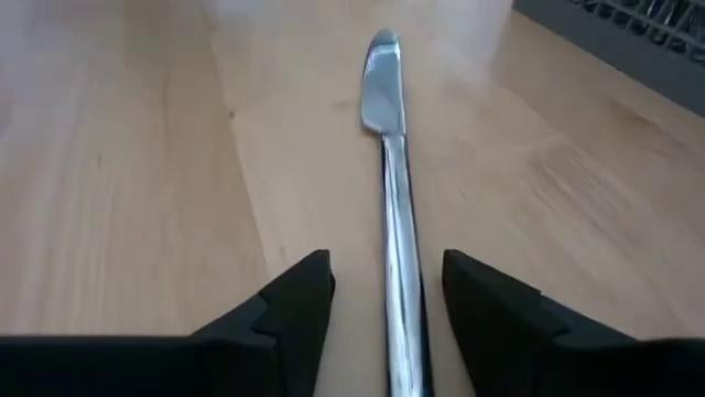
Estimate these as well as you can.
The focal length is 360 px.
**How far ahead along the tool axis is the slim silver table knife from the TCP?**
6.7 centimetres

